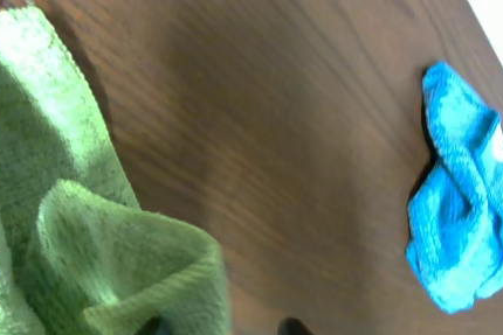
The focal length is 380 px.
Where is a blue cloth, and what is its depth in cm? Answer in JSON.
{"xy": [466, 208], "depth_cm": 28.5}
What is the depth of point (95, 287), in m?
0.135
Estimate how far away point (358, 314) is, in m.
0.290
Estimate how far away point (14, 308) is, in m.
0.118
